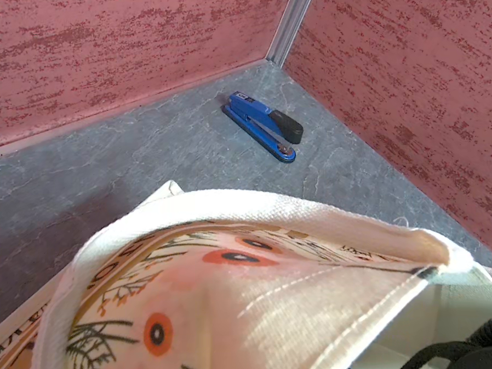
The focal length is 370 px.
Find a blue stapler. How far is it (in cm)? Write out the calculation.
Position in the image: (268, 124)
Edge pixels: (229, 101), (291, 143)
Size in the image = sqrt((291 - 229)^2 + (143 - 101)^2) = 75 px
True size ≈ 13.6 cm
Distance = focal length * true size / size in the image = 370 * 13.6 / 75 = 67.1 cm
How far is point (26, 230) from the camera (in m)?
0.432
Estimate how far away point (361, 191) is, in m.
0.665
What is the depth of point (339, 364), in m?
0.083
